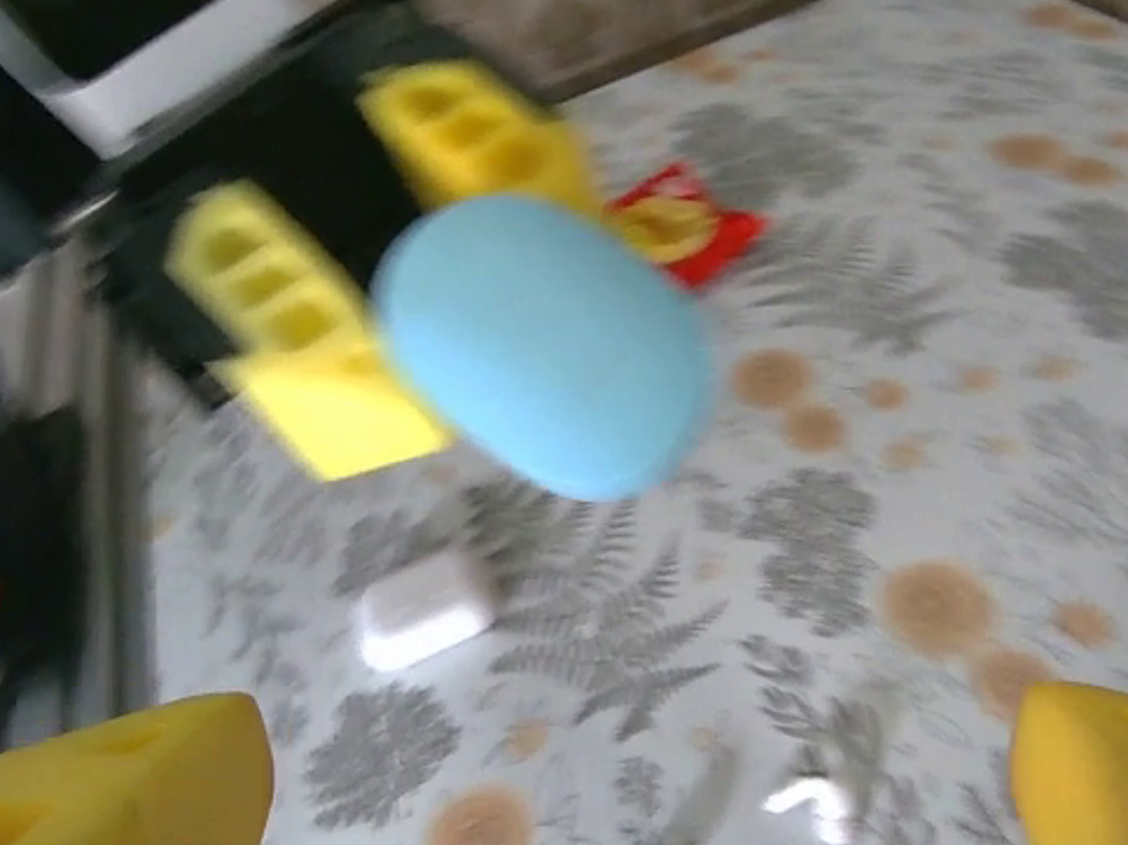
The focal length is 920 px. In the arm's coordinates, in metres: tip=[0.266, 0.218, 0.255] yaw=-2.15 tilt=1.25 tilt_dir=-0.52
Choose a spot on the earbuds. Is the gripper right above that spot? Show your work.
Earbuds: pixel (825, 804)
Going straight down, the gripper lands: below the picture
Error right in the picture ≈ 0.028 m
Error up in the picture ≈ 0.079 m
Picture right, in the arm's axes = (cos(yaw), sin(yaw)) = (cos(-2.15), sin(-2.15)) = (-0.547, -0.837)
Picture up, in the arm's axes = (-sin(yaw), cos(yaw)) = (0.837, -0.547)
Move = error right * picture right + error up * picture up = 0.028 * (-0.547, -0.837) + 0.079 * (0.837, -0.547) = (0.051, -0.067) m
Target = tip + move = (0.266, 0.218) + (0.051, -0.067) = (0.317, 0.151) m
Distance to move = sqrt(0.051^2 + (-0.067)^2) = 0.084 m
Lined up (within 0.02 m)? 0.084 >= 0.02, so no
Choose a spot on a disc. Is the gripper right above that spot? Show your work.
Disc: pixel (545, 341)
Going straight down, the gripper lands: below the picture
Error right in the picture ≈ -0.014 m
Error up in the picture ≈ 0.063 m
Picture right, in the arm's axes = (cos(yaw), sin(yaw)) = (cos(-2.15), sin(-2.15)) = (-0.547, -0.837)
Picture up, in the arm's axes = (-sin(yaw), cos(yaw)) = (0.837, -0.547)
Move = error right * picture right + error up * picture up = -0.014 * (-0.547, -0.837) + 0.063 * (0.837, -0.547) = (0.060, -0.023) m
Target = tip + move = (0.266, 0.218) + (0.060, -0.023) = (0.326, 0.195) m
Distance to move = sqrt(0.060^2 + (-0.023)^2) = 0.064 m
Lined up (within 0.02 m)? 0.064 >= 0.02, so no
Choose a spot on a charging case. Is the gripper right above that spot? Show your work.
Charging case: pixel (426, 610)
Going straight down, the gripper lands: below the picture
Error right in the picture ≈ -0.123 m
Error up in the picture ≈ 0.167 m
Picture right, in the arm's axes = (cos(yaw), sin(yaw)) = (cos(-2.15), sin(-2.15)) = (-0.547, -0.837)
Picture up, in the arm's axes = (-sin(yaw), cos(yaw)) = (0.837, -0.547)
Move = error right * picture right + error up * picture up = -0.123 * (-0.547, -0.837) + 0.167 * (0.837, -0.547) = (0.207, 0.012) m
Target = tip + move = (0.266, 0.218) + (0.207, 0.012) = (0.473, 0.230) m
Distance to move = sqrt(0.207^2 + 0.012^2) = 0.207 m
Lined up (within 0.02 m)? 0.207 >= 0.02, so no
